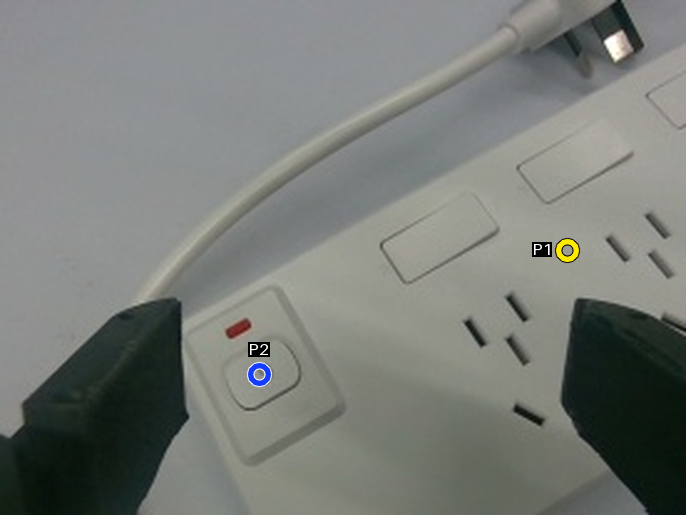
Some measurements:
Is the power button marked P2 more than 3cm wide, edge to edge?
No
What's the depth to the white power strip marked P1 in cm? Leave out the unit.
14.0
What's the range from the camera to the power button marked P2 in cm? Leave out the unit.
13.5
